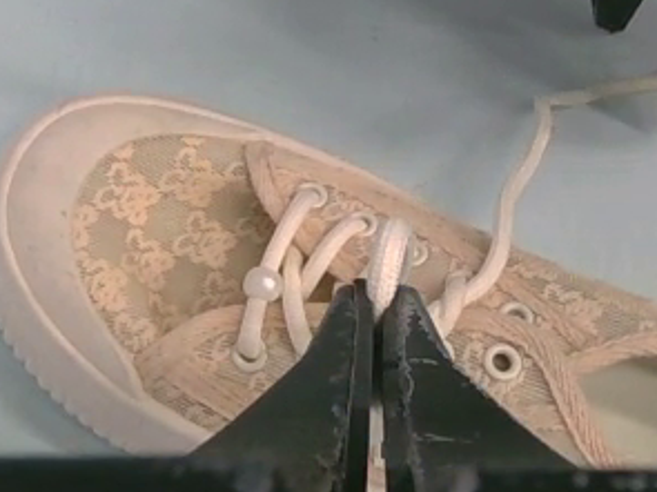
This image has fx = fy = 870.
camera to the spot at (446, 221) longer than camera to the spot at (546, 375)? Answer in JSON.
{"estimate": true}

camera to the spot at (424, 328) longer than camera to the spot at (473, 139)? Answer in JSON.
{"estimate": false}

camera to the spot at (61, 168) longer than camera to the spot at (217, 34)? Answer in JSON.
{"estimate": false}

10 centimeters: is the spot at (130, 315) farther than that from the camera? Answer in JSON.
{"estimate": true}

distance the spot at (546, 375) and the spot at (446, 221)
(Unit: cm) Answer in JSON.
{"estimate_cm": 5.3}

